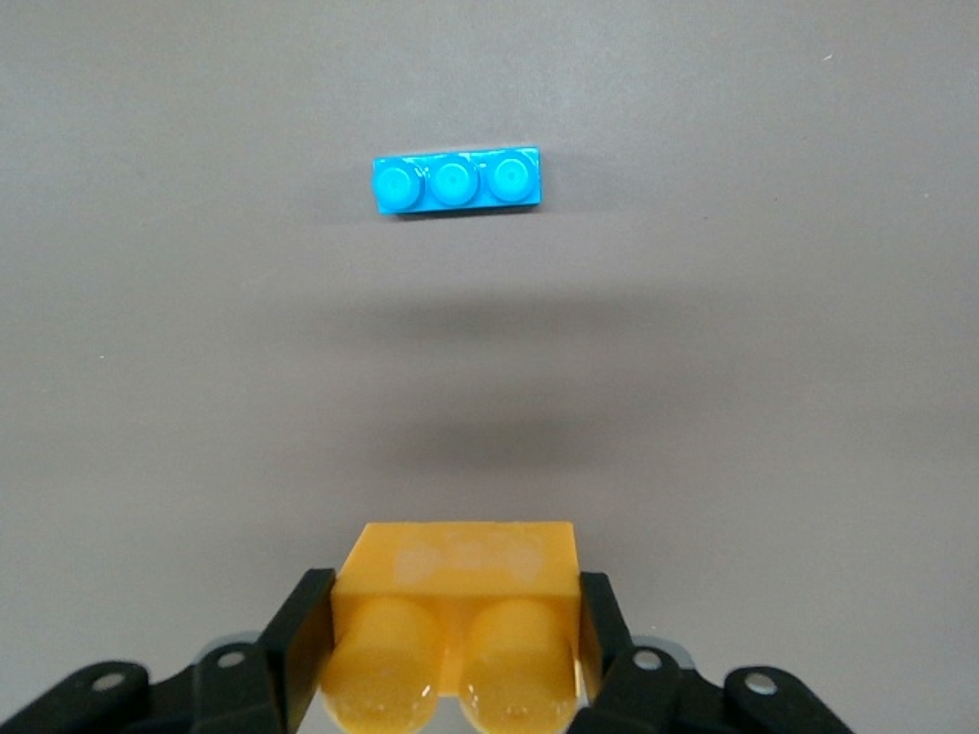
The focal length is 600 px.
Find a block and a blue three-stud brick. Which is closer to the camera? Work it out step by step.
Block: at (464, 610), depth ≈ 13.7 cm
Blue three-stud brick: at (478, 179), depth ≈ 32.6 cm
Comparison: 13.7 < 32.6
Closer to the camera: block
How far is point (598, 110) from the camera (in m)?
0.355
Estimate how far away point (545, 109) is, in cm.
35.6
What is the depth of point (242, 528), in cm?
45.4
